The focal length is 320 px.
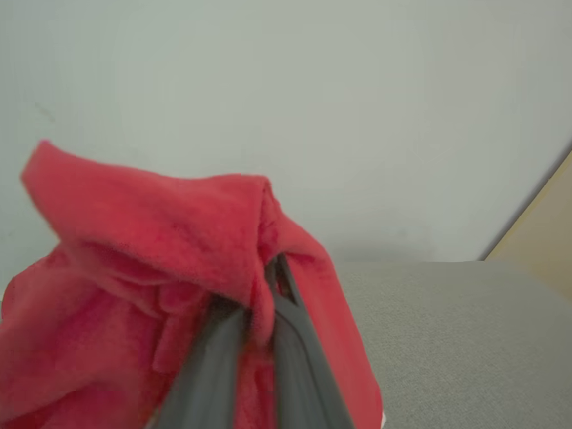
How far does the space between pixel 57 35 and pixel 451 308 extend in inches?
24.27

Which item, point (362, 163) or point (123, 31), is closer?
point (123, 31)

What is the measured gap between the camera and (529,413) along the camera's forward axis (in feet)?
1.053

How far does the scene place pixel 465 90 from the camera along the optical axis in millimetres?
670

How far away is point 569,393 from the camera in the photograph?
362 mm

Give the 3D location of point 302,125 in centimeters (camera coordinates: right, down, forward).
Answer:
(2.7, -15.4, 56.7)

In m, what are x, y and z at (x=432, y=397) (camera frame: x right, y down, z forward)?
(0.142, 0.178, 0.302)

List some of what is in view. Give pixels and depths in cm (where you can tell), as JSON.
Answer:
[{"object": "sofa", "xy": [493, 339], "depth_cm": 40.7}, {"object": "red garment", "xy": [139, 268]}, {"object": "pale wall", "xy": [301, 76], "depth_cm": 52.0}]

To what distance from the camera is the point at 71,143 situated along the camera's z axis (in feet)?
1.426

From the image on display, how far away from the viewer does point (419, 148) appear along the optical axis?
70.7 centimetres

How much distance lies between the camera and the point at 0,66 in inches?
14.13

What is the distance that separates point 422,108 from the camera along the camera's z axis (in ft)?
2.137

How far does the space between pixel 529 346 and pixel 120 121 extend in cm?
63.8

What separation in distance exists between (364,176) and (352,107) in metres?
0.159

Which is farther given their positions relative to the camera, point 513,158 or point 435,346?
point 513,158

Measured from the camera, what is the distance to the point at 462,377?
0.339 metres

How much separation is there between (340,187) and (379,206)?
0.439 ft
